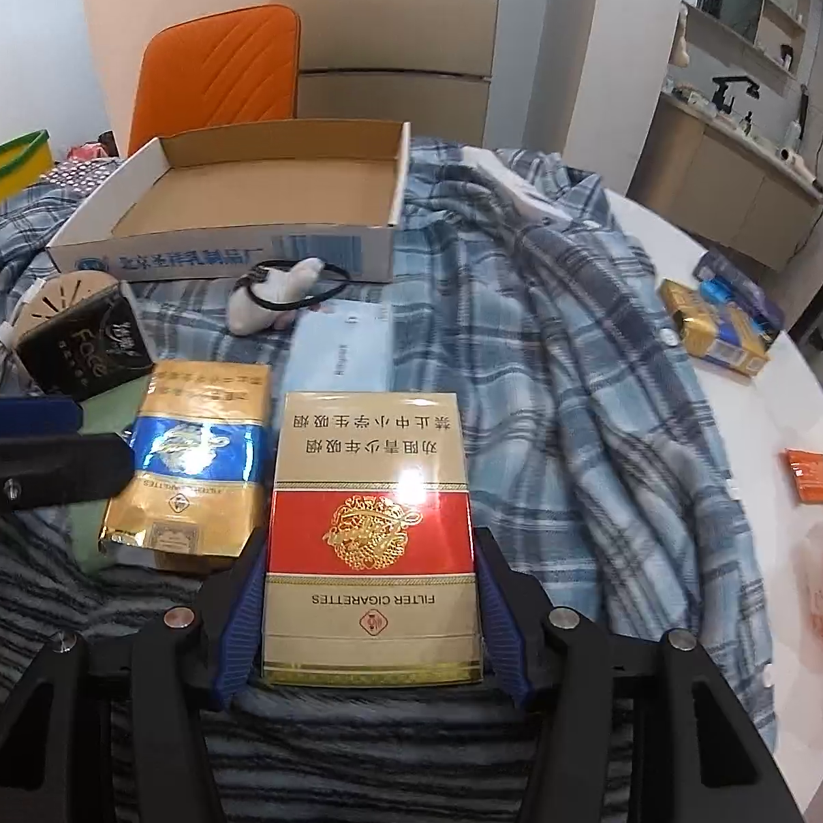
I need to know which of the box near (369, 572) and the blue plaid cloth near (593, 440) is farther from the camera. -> The blue plaid cloth
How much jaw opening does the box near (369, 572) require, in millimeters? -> 55 mm
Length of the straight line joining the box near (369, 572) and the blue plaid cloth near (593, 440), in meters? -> 0.11 m
